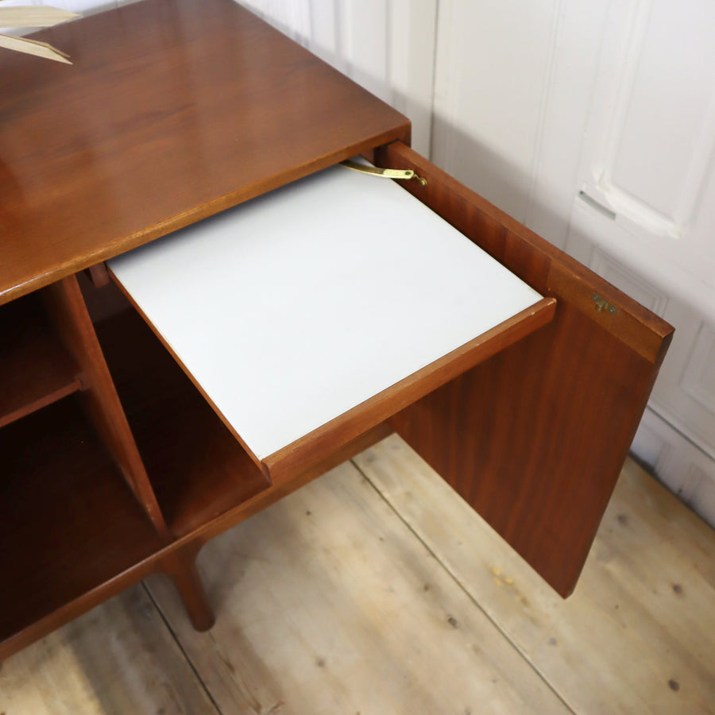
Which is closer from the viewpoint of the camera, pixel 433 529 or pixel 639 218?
pixel 639 218

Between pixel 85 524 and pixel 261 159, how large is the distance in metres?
0.51

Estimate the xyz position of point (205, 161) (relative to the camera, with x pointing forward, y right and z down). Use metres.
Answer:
(0.77, -0.16, -0.20)

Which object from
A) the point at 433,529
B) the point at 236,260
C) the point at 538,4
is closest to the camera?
the point at 236,260

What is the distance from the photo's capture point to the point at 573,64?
38.1 inches

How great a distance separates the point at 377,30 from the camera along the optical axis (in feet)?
3.75

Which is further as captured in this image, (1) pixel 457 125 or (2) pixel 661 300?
(1) pixel 457 125

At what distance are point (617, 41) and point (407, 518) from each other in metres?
0.73

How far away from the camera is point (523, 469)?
3.10 feet

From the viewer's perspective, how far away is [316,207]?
2.66 ft

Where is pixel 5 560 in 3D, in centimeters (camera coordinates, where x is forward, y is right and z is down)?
(92, -43, 25)

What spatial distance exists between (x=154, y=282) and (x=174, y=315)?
54 mm

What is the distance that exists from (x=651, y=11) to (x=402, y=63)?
1.41ft

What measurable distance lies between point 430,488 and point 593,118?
23.9 inches

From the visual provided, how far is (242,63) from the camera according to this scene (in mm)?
922

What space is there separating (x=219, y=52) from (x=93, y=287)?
0.40 m

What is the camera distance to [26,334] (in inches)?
33.7

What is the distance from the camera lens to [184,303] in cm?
70

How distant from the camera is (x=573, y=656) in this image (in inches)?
40.6

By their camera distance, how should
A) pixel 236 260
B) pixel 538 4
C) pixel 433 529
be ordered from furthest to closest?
pixel 433 529 → pixel 538 4 → pixel 236 260

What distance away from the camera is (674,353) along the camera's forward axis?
1058mm

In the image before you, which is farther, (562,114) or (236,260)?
(562,114)

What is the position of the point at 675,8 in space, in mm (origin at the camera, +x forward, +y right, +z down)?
(822, 346, -380)
